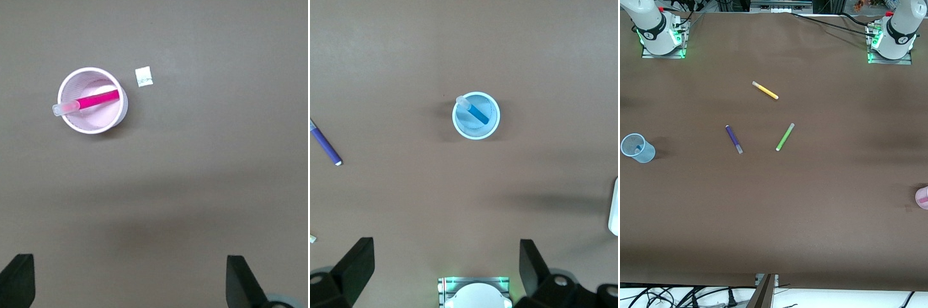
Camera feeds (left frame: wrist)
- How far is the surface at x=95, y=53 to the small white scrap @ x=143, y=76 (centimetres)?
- Roughly 8.6cm.
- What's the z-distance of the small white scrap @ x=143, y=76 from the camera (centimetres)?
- It's 52.4cm away.
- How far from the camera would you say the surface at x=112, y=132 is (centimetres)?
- It's 53.9cm away.
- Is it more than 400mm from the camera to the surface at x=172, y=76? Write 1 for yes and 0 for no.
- 1
